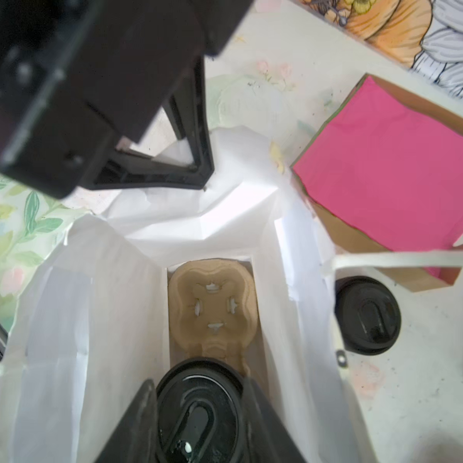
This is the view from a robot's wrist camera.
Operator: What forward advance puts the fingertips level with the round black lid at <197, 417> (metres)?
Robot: Roughly 0.06 metres.
